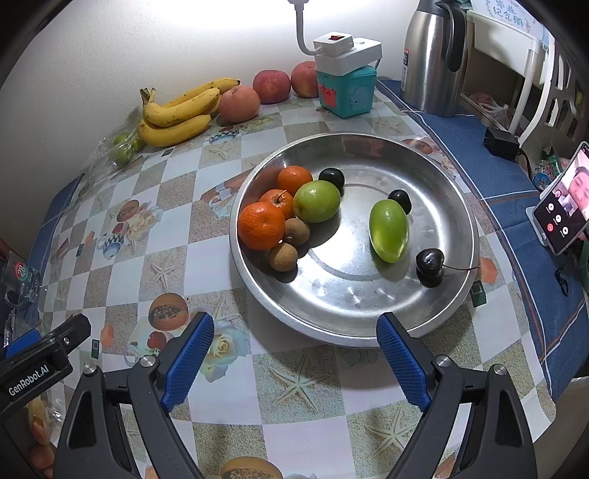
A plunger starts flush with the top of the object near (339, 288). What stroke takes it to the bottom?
around 32 millimeters
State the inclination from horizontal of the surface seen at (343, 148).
around 53 degrees
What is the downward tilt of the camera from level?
around 58 degrees
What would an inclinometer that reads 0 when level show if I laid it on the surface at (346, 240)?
around 1 degree
